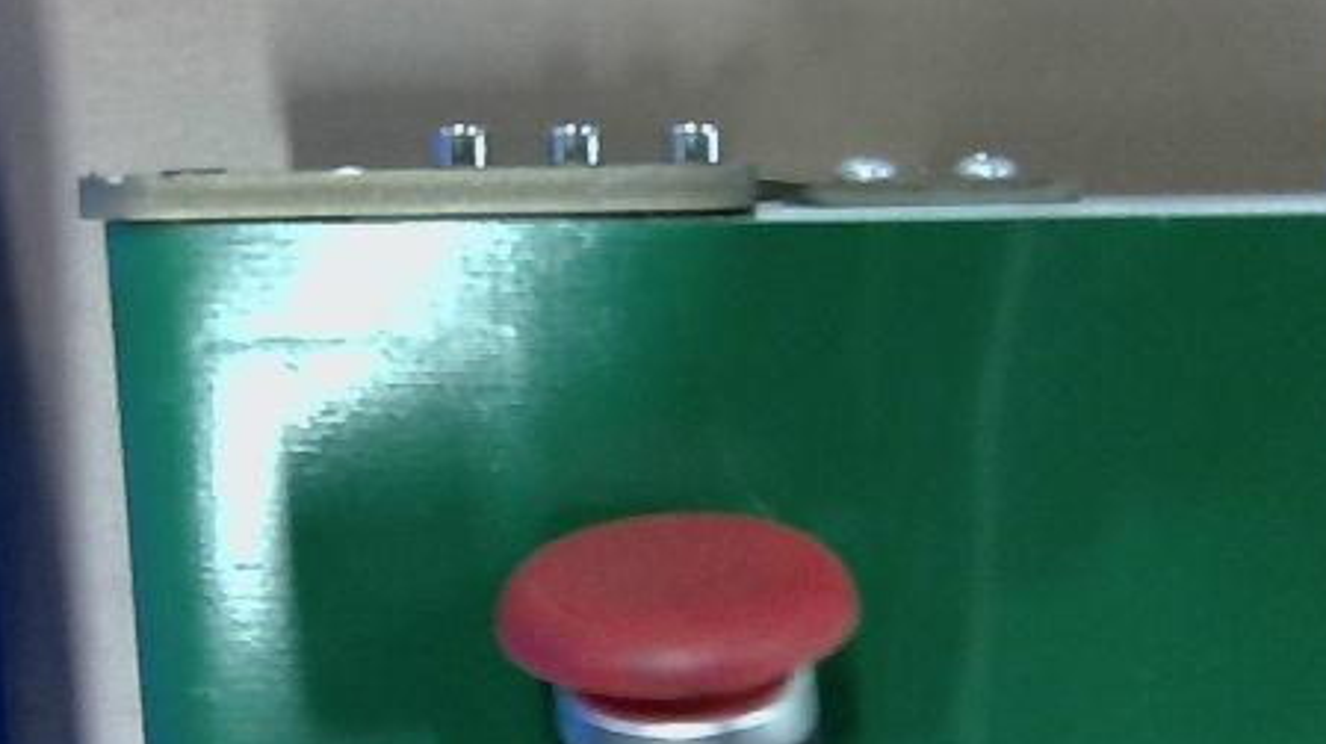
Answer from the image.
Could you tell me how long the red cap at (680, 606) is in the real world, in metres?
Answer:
0.043 m
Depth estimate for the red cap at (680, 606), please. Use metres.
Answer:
0.155 m
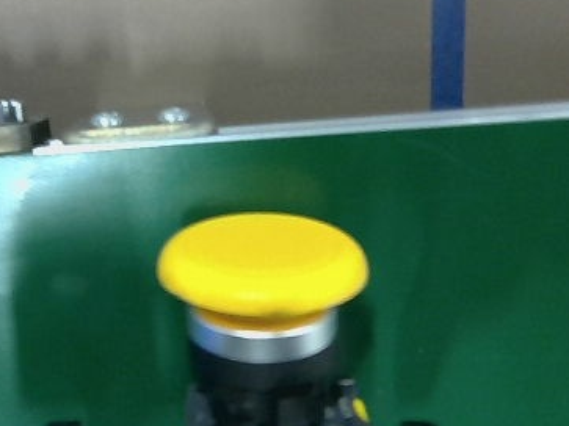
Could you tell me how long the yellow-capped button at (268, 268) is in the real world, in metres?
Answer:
0.043 m
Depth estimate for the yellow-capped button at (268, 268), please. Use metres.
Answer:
0.139 m
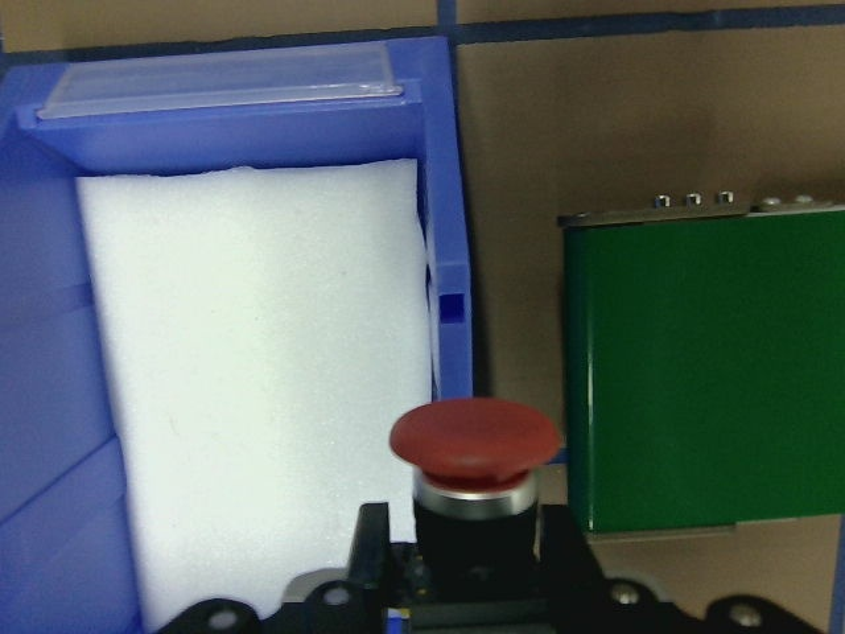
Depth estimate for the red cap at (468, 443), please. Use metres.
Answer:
0.140 m
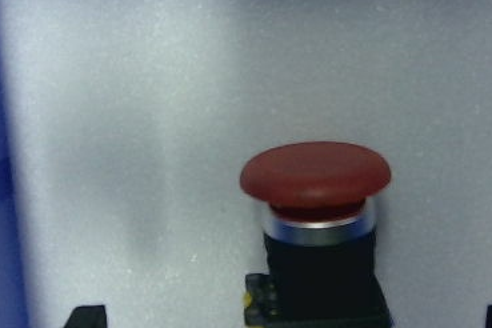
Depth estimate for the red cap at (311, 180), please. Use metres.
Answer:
0.145 m
